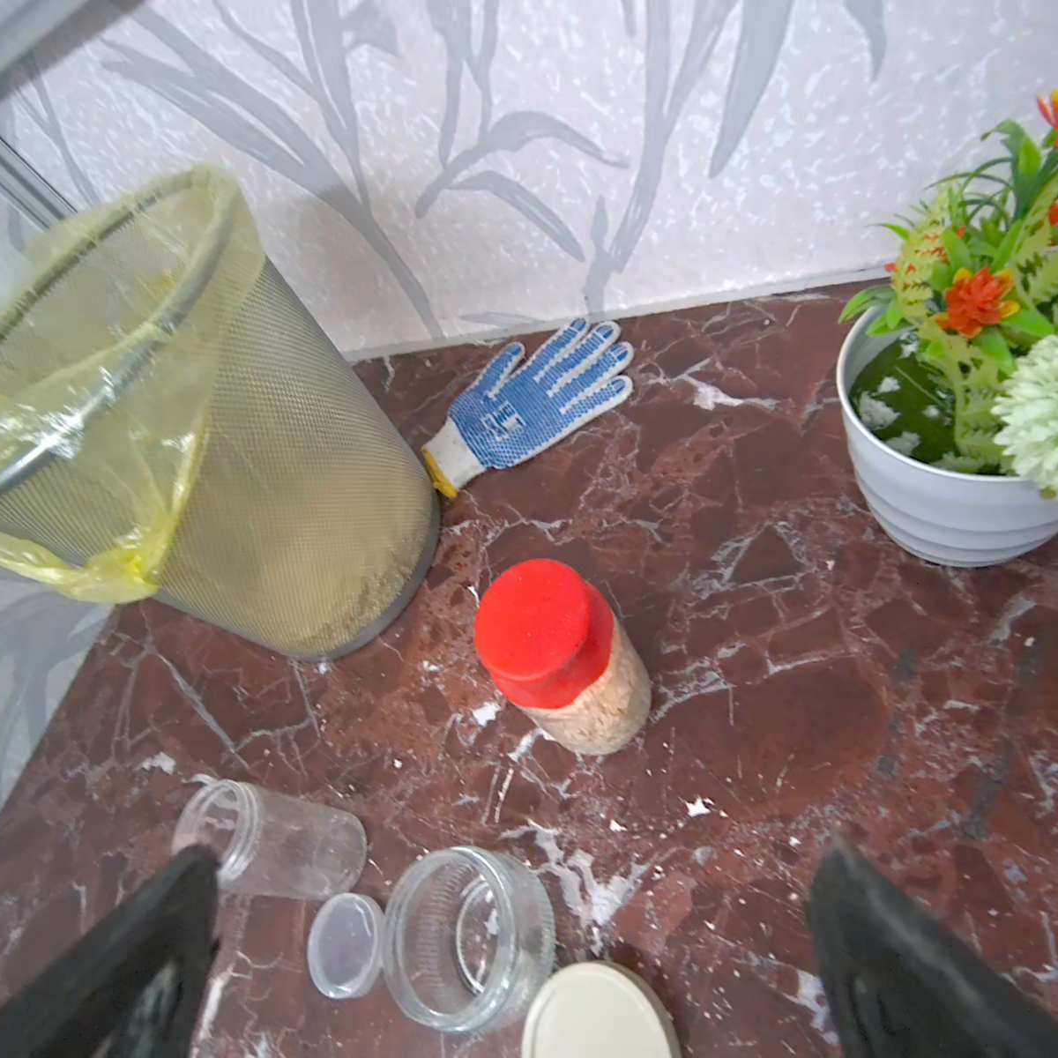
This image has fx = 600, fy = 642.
**Question:** Before the grasp: does the red-capped jar near (561, 659) fit within a 10 centimetres grip aperture? Answer yes or no.
**Answer:** yes

**Question:** Which is further into the scene, the blue glove near (514, 413) or the white flower pot near (966, 519)?
**Answer:** The blue glove, I'd say.

